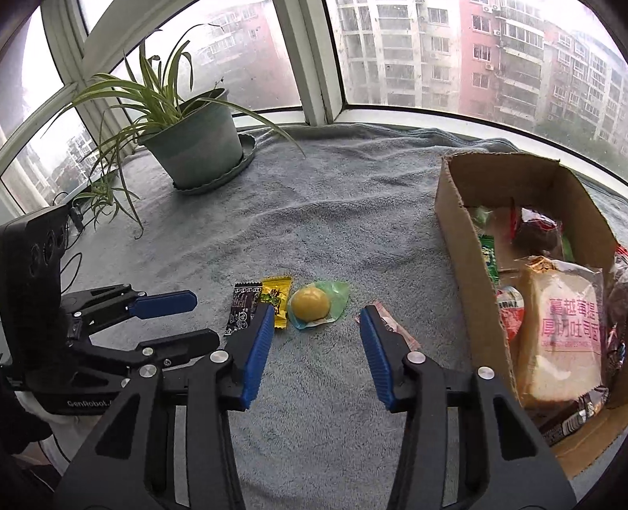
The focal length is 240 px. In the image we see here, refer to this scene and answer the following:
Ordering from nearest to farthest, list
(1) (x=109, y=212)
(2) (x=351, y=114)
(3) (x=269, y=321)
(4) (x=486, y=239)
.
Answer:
(3) (x=269, y=321), (4) (x=486, y=239), (2) (x=351, y=114), (1) (x=109, y=212)

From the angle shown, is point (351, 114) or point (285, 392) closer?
point (285, 392)

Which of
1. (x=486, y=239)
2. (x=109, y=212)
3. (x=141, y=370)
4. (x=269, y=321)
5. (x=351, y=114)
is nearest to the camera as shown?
(x=141, y=370)

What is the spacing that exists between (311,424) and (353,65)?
421mm

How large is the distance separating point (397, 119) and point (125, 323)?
1.459ft

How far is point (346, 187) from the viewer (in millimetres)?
257

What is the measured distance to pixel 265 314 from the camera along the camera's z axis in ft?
0.343

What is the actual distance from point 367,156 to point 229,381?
0.929 feet

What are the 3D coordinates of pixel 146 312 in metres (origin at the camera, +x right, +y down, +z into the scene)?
(-0.130, 0.046, 0.155)

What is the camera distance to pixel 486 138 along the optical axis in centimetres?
24.7

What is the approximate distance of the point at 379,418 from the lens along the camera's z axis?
12.8 centimetres

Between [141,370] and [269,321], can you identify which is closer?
[141,370]

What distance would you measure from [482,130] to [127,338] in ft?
1.719

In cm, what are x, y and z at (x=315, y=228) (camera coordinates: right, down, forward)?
(0.2, -2.5, 23.1)

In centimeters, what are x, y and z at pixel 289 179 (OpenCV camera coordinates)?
(-3.0, -9.1, 28.6)

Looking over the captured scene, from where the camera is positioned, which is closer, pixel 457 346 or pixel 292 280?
pixel 457 346

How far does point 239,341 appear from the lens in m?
0.087

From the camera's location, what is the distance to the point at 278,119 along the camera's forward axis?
1.231 ft

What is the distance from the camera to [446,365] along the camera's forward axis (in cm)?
13.7

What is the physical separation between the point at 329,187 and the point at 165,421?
252 millimetres

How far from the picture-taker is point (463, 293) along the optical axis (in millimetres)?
152

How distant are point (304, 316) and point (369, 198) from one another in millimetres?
132

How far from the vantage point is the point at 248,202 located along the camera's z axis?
0.908ft
